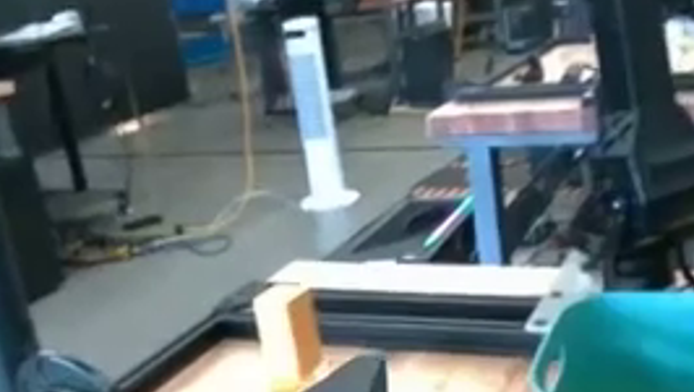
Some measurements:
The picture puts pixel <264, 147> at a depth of 5.06 m.
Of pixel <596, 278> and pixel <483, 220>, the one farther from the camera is pixel <483, 220>.
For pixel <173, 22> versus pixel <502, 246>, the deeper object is pixel <173, 22>.
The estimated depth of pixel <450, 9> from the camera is 4.97 m.
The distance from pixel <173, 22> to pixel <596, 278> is 4.51 m.
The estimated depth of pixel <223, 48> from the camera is 5.25 m.
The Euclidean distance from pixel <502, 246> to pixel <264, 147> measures 3.39 m.
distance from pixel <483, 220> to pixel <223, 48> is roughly 3.75 m
